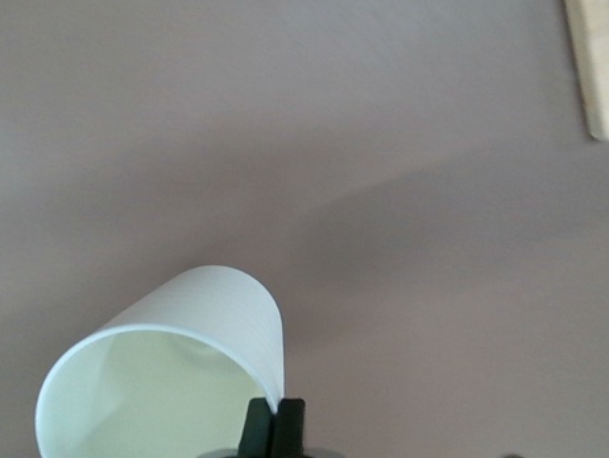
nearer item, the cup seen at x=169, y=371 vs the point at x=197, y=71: the cup seen at x=169, y=371
